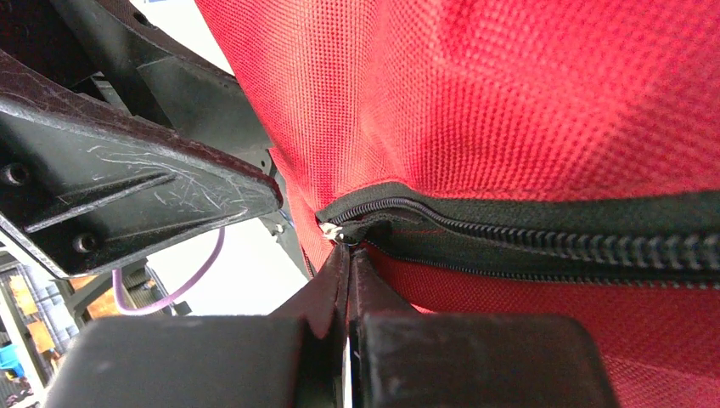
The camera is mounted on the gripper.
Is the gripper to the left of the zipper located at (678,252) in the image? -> Yes
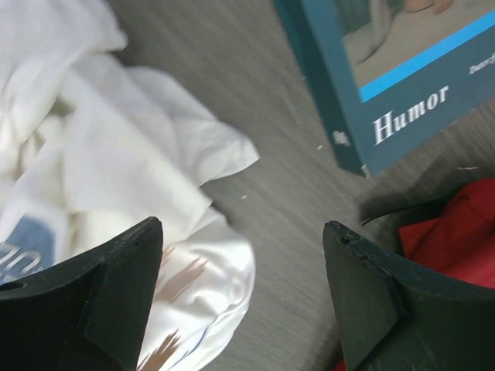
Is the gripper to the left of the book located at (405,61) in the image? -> Yes
